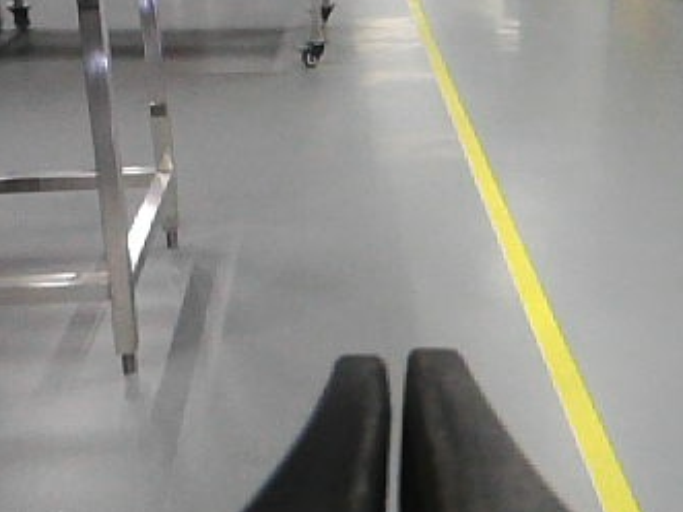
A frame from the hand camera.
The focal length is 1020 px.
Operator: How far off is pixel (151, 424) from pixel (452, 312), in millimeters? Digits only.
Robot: 657
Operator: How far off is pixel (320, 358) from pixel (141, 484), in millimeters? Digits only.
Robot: 451
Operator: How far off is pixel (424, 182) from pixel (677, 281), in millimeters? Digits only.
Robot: 818
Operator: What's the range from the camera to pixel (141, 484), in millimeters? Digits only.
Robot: 1655
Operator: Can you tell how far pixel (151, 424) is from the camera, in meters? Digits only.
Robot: 1.804
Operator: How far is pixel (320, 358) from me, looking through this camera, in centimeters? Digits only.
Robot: 197.9
